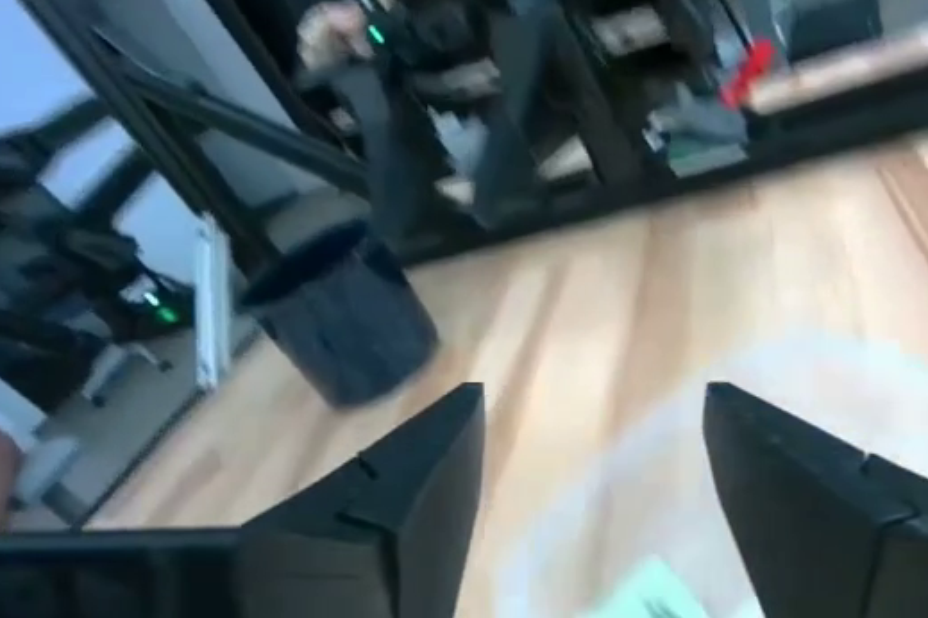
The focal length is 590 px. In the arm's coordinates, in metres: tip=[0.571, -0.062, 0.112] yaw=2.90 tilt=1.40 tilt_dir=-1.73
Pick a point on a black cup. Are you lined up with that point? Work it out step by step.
Black cup: at (331, 300)
Spot straight below the gripper: below the image
Offset right in the image ≈ -0.160 m
Offset up in the image ≈ 0.197 m
Image right, in the arm's axes = (cos(yaw), sin(yaw)) = (cos(2.90), sin(2.90)) = (-0.971, 0.239)
Image up, in the arm's axes = (-sin(yaw), cos(yaw)) = (-0.239, -0.971)
Move = offset right · image right + offset up · image up = -0.160 · (-0.971, 0.239) + 0.197 · (-0.239, -0.971) = (0.108, -0.230) m
New position = tip + move = (0.571, -0.062) + (0.108, -0.230) = (0.679, -0.292) m
Length of the move = √(0.108² + (-0.230)²) = 0.254 m
Lined up (within 0.02 m)? 0.254 ≥ 0.02, so no
